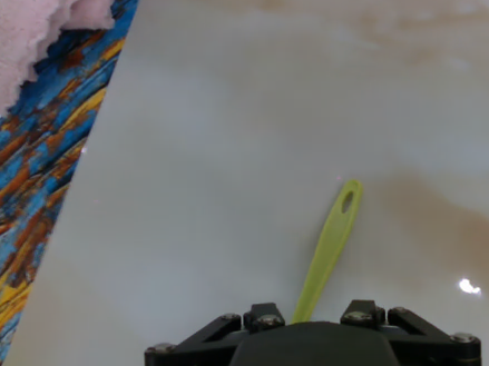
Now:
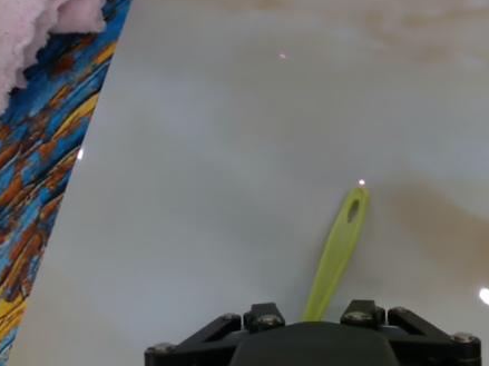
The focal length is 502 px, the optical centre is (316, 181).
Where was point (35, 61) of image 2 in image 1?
[45, 56]
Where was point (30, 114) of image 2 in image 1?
[39, 106]
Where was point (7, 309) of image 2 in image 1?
[11, 294]
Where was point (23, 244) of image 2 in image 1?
[29, 231]
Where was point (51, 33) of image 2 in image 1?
[63, 30]
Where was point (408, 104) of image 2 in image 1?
[400, 102]
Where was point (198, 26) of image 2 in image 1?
[203, 26]
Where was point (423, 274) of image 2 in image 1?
[413, 263]
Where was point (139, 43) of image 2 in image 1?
[146, 41]
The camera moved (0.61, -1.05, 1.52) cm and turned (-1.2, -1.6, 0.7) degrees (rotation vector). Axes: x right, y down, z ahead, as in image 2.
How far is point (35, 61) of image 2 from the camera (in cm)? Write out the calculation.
Same point in image 1: (45, 56)
Lens distortion: small
Without the rotation = (45, 56) rotated by (1.2, 1.6, -0.7) degrees = (60, 50)
Disparity in x = 60 - 35 = 25 px
Pixels from centre = 60 - 316 = -256 px
Depth = (focal length × move right - pixels from centre × move ahead) / disparity = (502 × 0.61 - (-256) × 1.52) / 25 = (306.22 - (-389.12)) / 25 = 695.34 / 25 = 27.8 cm
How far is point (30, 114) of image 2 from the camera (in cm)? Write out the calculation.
Same point in image 1: (39, 106)
Lens distortion: small
Without the rotation = (39, 106) rotated by (1.2, 1.6, -0.7) degrees = (55, 100)
Disparity in x = 55 - 30 = 25 px
Pixels from centre = 55 - 316 = -261 px
Depth = (focal length × move right - pixels from centre × move ahead) / disparity = (502 × 0.61 - (-261) × 1.52) / 25 = (306.22 - (-396.72)) / 25 = 702.94 / 25 = 28.1 cm
